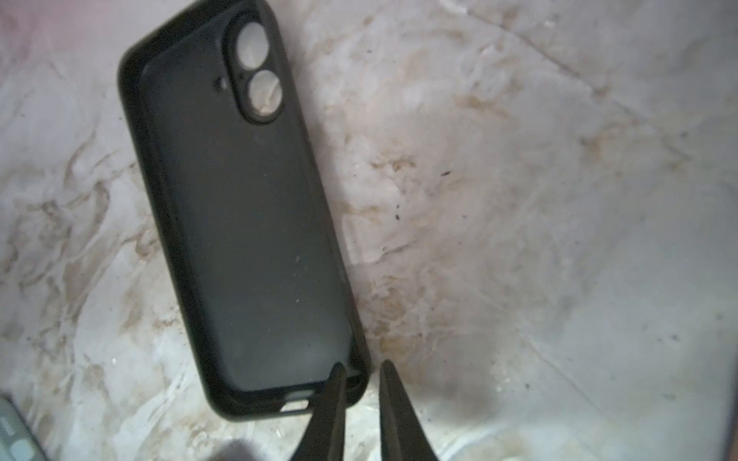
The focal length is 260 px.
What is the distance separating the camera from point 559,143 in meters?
0.08

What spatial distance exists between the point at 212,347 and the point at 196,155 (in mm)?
79

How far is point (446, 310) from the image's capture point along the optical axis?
0.10 m

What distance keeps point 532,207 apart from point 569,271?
0.02m

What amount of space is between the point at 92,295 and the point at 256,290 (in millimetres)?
97

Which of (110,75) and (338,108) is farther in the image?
(110,75)

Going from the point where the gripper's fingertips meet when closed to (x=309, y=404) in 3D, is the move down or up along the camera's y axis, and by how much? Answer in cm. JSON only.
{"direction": "down", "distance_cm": 1.9}

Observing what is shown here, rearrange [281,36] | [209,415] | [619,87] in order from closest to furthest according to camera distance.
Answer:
1. [619,87]
2. [281,36]
3. [209,415]

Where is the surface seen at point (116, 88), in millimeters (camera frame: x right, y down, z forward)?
(-114, -60, 119)

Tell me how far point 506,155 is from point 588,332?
0.06 m

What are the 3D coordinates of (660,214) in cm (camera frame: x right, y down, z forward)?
(9.2, -0.4, 8.0)

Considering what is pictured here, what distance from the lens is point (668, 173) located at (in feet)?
0.26

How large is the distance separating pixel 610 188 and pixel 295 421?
144 mm

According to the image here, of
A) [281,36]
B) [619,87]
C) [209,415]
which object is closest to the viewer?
[619,87]

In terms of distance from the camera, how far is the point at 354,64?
9.6cm

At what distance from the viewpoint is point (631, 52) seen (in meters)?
0.08

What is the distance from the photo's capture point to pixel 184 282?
11.2 cm

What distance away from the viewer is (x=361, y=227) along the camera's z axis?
0.10m

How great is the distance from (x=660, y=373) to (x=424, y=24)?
0.13 m

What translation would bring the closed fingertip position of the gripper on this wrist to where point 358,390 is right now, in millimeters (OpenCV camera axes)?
(-1, 9, 6)

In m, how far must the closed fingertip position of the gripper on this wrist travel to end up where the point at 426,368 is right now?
0.03

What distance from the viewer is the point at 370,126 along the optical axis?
0.10m

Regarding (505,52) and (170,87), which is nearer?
(505,52)

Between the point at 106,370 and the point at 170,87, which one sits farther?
the point at 106,370

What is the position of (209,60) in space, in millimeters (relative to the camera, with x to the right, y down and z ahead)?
(-63, -63, 104)

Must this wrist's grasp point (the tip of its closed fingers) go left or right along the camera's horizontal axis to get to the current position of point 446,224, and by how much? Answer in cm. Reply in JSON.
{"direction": "right", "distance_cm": 3.1}

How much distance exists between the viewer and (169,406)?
127mm
